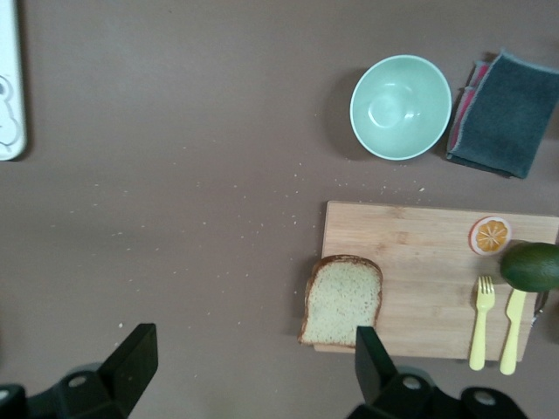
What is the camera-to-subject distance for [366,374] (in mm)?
127

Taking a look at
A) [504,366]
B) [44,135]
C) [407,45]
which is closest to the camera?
[407,45]

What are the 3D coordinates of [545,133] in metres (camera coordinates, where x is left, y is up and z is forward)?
(-0.359, 0.105, 0.455)

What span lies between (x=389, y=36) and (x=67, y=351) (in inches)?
26.61

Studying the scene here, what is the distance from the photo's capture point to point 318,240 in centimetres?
49.8

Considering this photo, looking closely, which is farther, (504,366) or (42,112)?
(504,366)

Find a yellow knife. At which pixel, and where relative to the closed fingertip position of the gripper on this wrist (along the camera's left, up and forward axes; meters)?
(511, 330), offset (-0.359, -0.122, 0.344)

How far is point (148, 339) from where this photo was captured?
0.464 feet

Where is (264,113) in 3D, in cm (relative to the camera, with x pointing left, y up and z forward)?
(2.4, 13.2, 45.5)

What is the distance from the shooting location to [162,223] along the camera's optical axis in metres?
0.49

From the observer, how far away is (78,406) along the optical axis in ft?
0.31

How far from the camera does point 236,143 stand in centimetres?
46.5

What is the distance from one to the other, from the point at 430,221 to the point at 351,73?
22.9 centimetres

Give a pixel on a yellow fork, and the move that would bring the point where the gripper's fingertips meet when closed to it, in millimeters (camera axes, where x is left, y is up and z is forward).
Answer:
[479, 322], offset (-309, -108, 341)

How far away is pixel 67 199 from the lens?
0.49 meters

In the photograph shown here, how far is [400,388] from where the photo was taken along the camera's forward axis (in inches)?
4.02

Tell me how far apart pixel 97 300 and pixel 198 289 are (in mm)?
162

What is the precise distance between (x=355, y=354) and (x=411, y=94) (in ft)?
1.23
